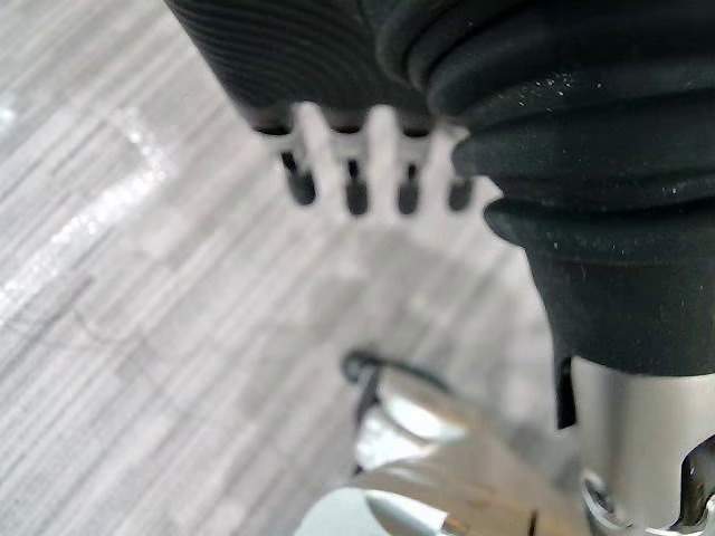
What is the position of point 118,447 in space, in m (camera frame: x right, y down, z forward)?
(-0.381, 0.256, 0.510)

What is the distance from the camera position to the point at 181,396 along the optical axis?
52.5 cm

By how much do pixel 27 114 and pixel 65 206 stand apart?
8.02 inches

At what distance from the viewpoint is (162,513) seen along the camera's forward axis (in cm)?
50.2

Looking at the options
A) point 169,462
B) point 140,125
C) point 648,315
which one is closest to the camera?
point 648,315

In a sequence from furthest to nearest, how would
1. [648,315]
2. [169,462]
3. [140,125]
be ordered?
[140,125]
[169,462]
[648,315]

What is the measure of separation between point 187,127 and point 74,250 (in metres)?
0.277

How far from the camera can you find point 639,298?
7.2 cm

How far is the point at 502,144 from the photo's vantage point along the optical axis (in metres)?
0.070

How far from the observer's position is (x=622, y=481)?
0.097 meters

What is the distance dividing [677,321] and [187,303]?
596mm

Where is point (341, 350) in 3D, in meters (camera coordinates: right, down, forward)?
(-0.046, 0.117, 0.547)

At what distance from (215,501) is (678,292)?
62.8cm

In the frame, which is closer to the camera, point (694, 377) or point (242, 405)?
point (694, 377)

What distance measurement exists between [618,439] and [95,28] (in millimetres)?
950

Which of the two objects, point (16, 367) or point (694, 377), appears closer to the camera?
point (694, 377)

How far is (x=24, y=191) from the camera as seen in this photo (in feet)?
1.883

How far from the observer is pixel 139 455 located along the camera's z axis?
51.0 cm

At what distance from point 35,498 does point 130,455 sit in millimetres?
154

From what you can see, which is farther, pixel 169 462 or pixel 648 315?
pixel 169 462

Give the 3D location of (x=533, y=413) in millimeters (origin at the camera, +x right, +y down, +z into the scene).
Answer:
(266, 221, 554)

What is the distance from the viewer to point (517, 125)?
0.066 meters

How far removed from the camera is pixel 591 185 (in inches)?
2.39
